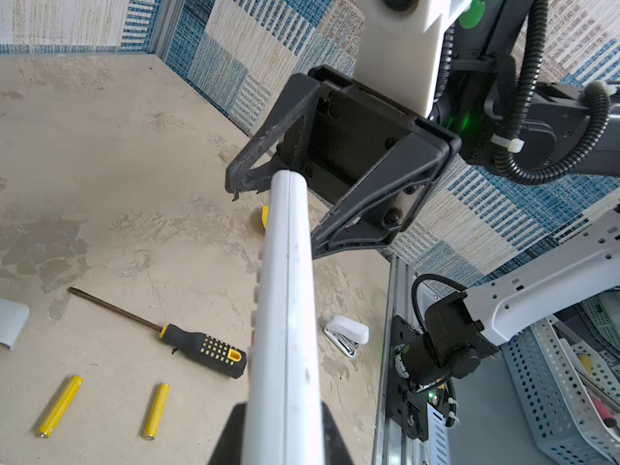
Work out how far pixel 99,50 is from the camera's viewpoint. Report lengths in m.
0.610 metres

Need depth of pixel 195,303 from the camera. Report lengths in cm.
37.2 centimetres

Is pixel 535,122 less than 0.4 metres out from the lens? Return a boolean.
true

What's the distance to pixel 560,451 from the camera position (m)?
0.622 metres

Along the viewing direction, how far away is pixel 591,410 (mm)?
597 millimetres

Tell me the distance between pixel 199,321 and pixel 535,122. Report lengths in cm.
35.4 centimetres

